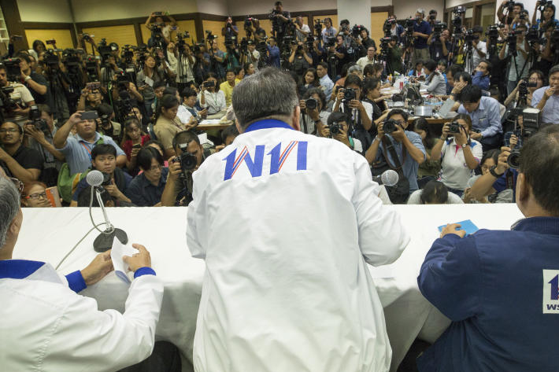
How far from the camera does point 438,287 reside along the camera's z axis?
96 cm

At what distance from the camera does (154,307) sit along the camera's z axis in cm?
104

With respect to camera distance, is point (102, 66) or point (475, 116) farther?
point (102, 66)

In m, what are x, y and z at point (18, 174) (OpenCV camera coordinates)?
(-1.90, -0.08, 2.78)

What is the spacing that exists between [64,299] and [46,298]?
3 cm

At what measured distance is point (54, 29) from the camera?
9.66 m

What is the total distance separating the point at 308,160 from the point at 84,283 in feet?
2.77

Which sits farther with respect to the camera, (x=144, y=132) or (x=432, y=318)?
(x=144, y=132)

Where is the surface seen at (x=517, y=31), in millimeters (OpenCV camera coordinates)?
(2827, -1844, 4542)

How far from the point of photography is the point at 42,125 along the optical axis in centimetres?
292

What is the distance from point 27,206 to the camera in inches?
90.1

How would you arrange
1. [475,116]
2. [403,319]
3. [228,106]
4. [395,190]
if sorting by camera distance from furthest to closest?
[228,106] > [475,116] > [395,190] > [403,319]

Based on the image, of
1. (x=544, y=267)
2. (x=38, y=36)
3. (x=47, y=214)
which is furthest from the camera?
(x=38, y=36)

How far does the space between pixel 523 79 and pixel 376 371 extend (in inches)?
158

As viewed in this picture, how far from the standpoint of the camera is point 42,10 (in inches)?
360

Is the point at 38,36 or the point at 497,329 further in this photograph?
the point at 38,36

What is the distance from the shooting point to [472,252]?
891 millimetres

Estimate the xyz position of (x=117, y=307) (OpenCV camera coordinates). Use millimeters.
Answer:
(-556, 418, 1331)

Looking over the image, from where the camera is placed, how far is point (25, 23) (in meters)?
8.56

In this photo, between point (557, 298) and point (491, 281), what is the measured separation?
131mm

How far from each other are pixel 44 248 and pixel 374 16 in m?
13.3

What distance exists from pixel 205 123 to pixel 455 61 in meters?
4.53

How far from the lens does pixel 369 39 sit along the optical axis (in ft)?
24.2
